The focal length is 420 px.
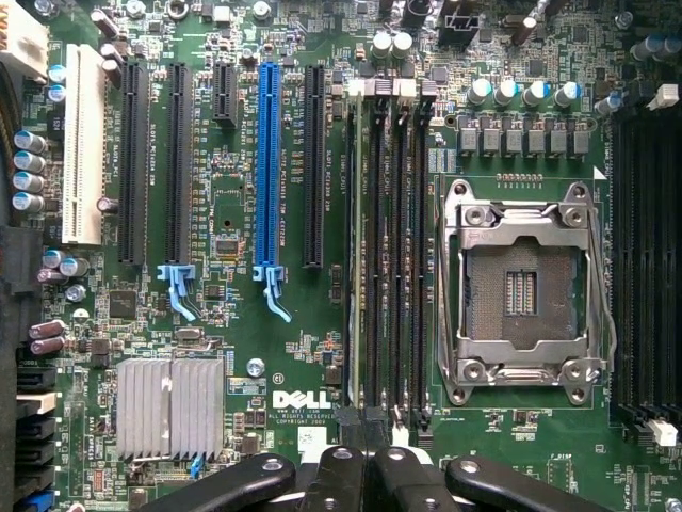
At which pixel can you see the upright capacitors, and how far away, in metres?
(534, 93), 0.189 metres

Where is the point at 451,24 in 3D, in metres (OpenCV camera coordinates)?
(0.050, -0.106, 0.185)

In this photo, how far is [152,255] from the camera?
0.633 feet

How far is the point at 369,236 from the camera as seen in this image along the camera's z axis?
193 mm

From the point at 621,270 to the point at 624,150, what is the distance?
2.20 inches

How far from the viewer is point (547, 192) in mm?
196

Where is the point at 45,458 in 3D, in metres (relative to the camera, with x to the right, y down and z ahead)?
(-0.132, 0.088, 0.185)

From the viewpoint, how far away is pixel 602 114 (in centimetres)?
19.8

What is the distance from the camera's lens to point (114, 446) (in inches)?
7.53

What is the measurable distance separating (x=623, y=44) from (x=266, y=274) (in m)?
0.201

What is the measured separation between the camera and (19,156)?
18.4cm

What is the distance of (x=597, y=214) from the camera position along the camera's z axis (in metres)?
0.197

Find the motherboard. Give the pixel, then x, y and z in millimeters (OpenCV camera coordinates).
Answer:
(234, 213), at (-49, -22, 194)

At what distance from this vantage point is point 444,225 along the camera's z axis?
0.630 feet

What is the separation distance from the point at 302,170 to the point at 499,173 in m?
0.092

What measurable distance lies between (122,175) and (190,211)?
33 millimetres
